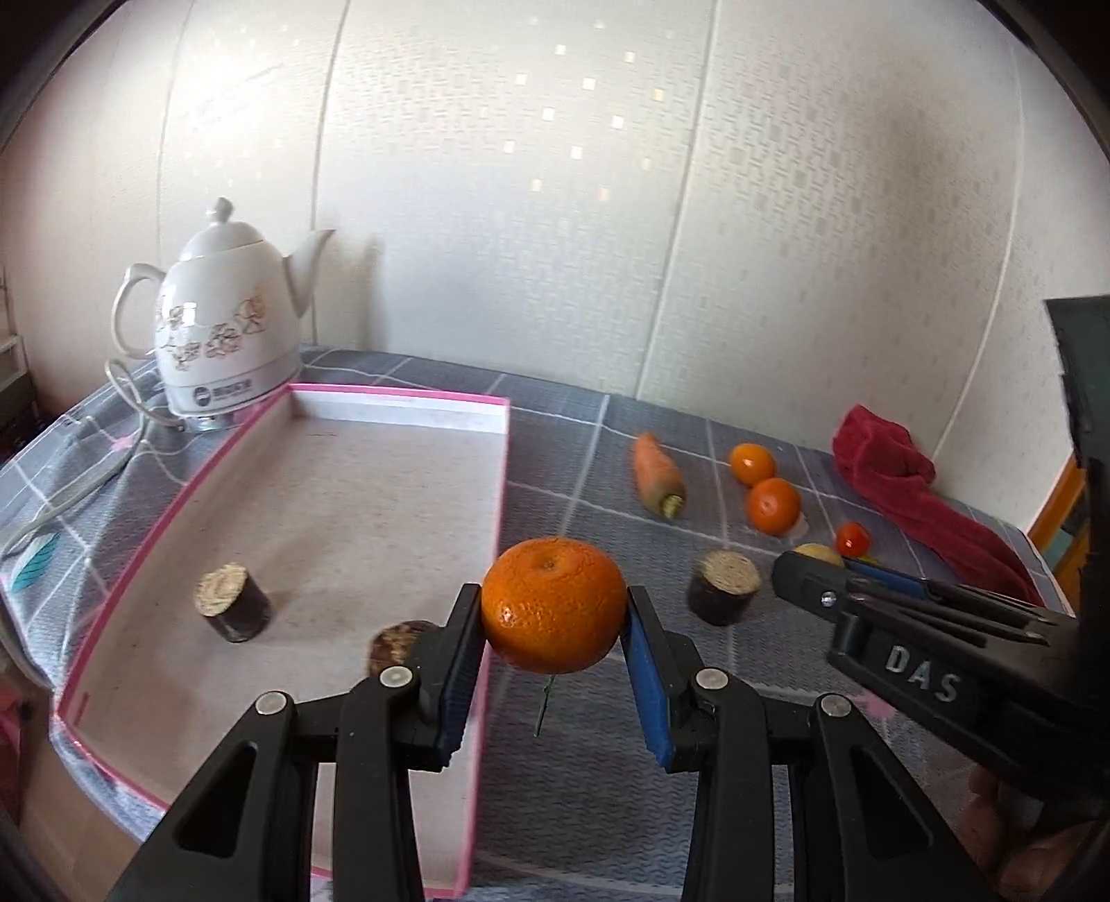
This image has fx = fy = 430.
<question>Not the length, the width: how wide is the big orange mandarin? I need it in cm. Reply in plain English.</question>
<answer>That'd be about 3.6 cm.</answer>
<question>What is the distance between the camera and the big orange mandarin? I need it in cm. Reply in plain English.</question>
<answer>9.7 cm from the camera.</answer>
